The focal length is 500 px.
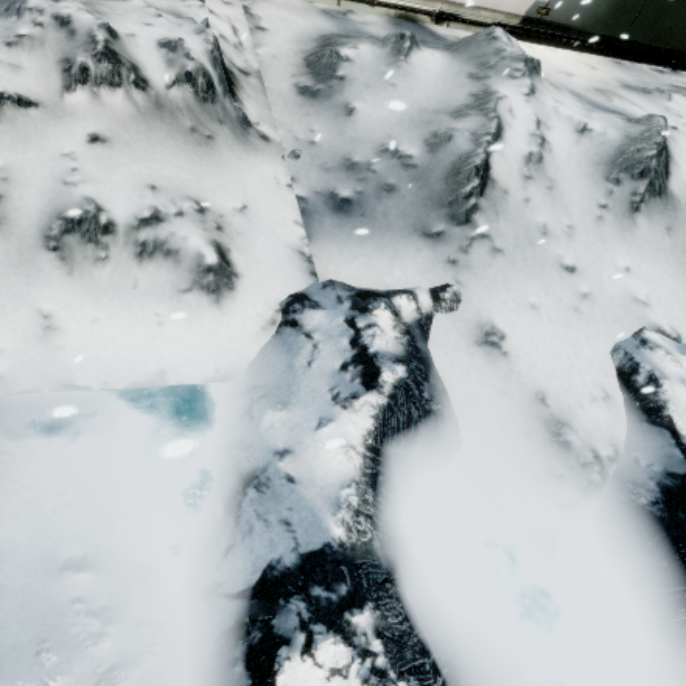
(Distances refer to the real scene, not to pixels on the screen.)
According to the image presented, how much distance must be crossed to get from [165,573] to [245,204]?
9.11 ft

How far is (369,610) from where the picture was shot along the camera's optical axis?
2.34 metres

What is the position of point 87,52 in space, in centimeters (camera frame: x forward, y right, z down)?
(350, -198, -226)

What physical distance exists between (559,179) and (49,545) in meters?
5.40

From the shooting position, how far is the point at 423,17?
293 inches

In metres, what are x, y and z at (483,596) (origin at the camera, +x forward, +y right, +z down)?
(3.11, 0.78, 1.45)

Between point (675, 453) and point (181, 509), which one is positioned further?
point (675, 453)

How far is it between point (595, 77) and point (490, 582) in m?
7.96

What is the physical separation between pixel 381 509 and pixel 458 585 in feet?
2.08

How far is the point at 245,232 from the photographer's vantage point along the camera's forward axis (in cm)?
390

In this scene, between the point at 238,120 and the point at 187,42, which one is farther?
the point at 238,120

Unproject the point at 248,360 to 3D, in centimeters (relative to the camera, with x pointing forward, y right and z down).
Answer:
(345, -68, 11)

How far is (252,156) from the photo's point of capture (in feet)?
14.6

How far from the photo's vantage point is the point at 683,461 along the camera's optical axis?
3907 millimetres

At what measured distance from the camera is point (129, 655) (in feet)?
7.39

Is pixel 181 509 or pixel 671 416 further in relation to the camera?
pixel 671 416

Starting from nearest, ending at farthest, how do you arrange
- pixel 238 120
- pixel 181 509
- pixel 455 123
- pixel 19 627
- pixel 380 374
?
1. pixel 19 627
2. pixel 181 509
3. pixel 380 374
4. pixel 238 120
5. pixel 455 123

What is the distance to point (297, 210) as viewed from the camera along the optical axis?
4.42 m

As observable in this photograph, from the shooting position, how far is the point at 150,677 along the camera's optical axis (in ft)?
7.40

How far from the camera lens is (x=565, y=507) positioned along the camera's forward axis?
3.56 meters

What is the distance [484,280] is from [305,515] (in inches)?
106

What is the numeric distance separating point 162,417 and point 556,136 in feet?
16.5

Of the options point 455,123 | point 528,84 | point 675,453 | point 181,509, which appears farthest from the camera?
point 528,84
